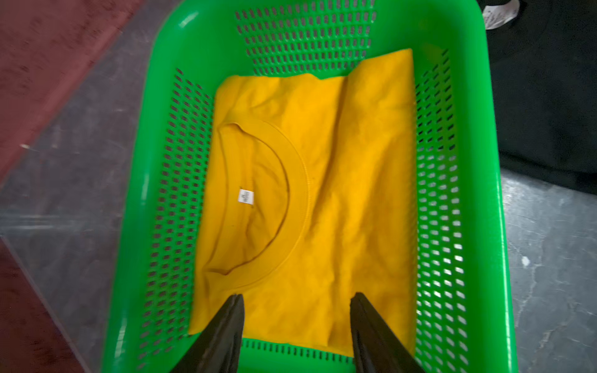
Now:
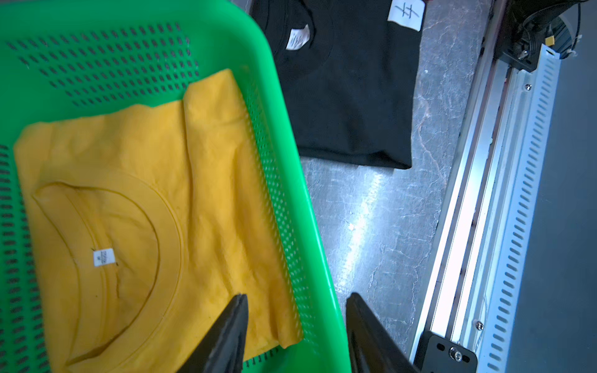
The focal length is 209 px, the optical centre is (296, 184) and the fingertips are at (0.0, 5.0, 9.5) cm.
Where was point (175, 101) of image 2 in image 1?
[340, 76]
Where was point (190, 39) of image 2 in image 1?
[376, 15]
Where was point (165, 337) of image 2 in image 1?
[271, 288]
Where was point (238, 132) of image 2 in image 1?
[400, 119]
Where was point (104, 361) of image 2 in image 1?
[225, 280]
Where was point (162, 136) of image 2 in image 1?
[319, 107]
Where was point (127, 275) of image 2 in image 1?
[258, 219]
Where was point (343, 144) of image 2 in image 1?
[545, 153]
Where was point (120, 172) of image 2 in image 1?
[277, 130]
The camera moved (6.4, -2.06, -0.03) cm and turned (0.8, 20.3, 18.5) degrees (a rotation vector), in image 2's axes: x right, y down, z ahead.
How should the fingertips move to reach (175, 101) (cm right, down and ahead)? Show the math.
Match in image 1: (340, 76)
Lens distortion: small
Corrected for the turn = (340, 76) rotated by (-0.8, -20.3, -18.5) degrees = (230, 81)
Parallax in x = 230 - 175 = 55 px
Pixels from centre = 230 - 296 = -66 px
Depth = (focal length × move right - pixels from centre × move ahead) / parallax = (209 × 6.4 - (-66) × (-0.03)) / 55 = (1337.6 - 1.98) / 55 = 1335.62 / 55 = 24.3 cm
Right of the camera ≈ -14.0 cm
Down from the camera ≈ -9.2 cm
From the fingertips = (right, down, depth) - fingertips = (-14.0, -9.2, 24.3) - (0.0, 5.0, 9.5) = (-14.0, -14.2, 14.8) cm
If I closed now, would that point be between the fingertips? no
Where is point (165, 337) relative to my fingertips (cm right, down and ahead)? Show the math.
Match in image 1: (271, 288)
Lens distortion: small
Corrected for the turn = (271, 288) rotated by (-0.8, -20.3, -18.5) degrees = (230, 316)
Parallax in x = 230 - 165 = 65 px
Pixels from centre = 230 - 296 = -66 px
Depth = (focal length × move right - pixels from centre × move ahead) / parallax = (209 × 6.4 - (-66) × (-0.03)) / 65 = (1337.6 - 1.98) / 65 = 1335.62 / 65 = 20.5 cm
Right of the camera ≈ -12.8 cm
Down from the camera ≈ 14.1 cm
From the fingertips = (right, down, depth) - fingertips = (-12.8, 14.1, 20.5) - (0.0, 5.0, 9.5) = (-12.8, 9.1, 11.0) cm
If I closed now, would that point be between the fingertips? no
